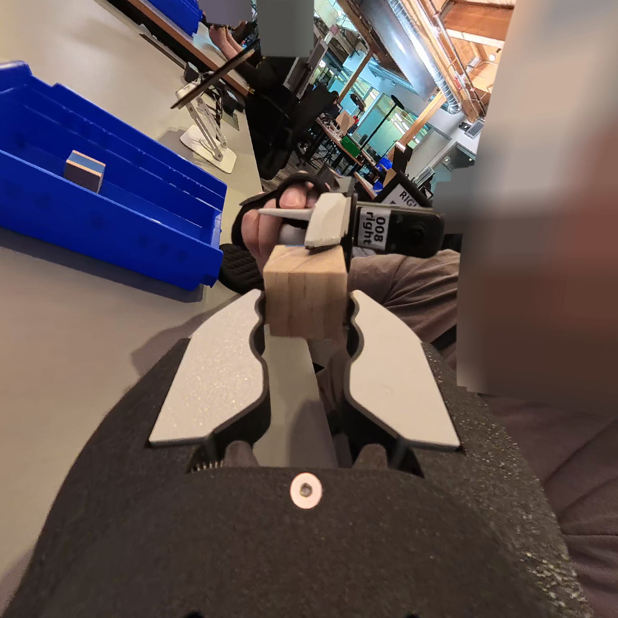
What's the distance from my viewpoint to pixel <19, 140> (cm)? 36.6 cm.
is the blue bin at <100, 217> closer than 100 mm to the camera No.
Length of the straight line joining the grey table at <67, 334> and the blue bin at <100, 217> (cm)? 13.4 cm.
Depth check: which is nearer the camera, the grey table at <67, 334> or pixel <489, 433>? Pixel <489, 433>.
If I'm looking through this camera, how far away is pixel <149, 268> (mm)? 362 mm.
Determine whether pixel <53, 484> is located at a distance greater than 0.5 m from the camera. No.
